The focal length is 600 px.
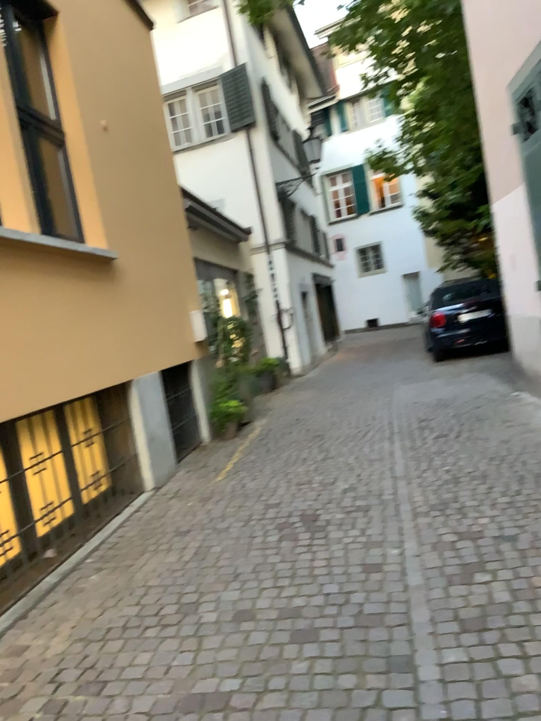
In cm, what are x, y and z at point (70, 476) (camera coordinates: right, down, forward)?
(-137, 85, 418)

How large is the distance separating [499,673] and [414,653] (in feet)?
1.06

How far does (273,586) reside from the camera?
307 centimetres

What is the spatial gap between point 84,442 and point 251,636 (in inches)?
87.9

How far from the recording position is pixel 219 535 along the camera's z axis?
3.93m

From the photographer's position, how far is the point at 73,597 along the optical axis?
3291mm

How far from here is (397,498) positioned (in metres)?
4.13

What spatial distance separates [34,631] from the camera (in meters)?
2.96

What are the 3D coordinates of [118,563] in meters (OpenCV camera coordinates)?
(-0.92, 1.28, 3.68)

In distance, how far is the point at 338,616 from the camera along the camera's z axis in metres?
2.68

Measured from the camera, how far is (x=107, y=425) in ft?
15.5

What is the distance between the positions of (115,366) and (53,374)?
3.27 feet

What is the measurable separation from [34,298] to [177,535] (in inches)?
71.7

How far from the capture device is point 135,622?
2.90m

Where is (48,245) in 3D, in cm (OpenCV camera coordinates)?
(-152, -74, 416)

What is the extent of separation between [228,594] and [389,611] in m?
0.84

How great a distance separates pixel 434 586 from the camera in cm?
282
